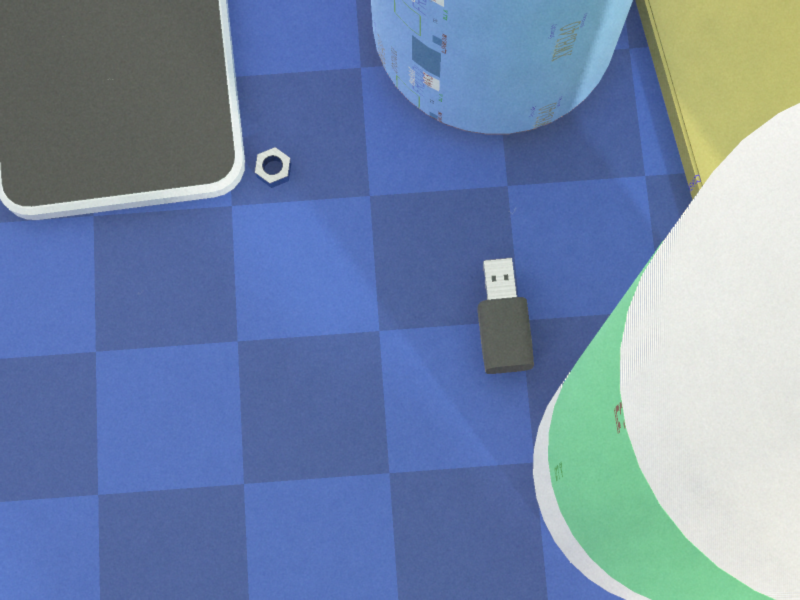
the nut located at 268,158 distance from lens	36.9 centimetres
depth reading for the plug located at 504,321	34.8 centimetres
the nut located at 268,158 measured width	1.1 centimetres
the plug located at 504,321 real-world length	3.2 centimetres
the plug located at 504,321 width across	1.4 centimetres
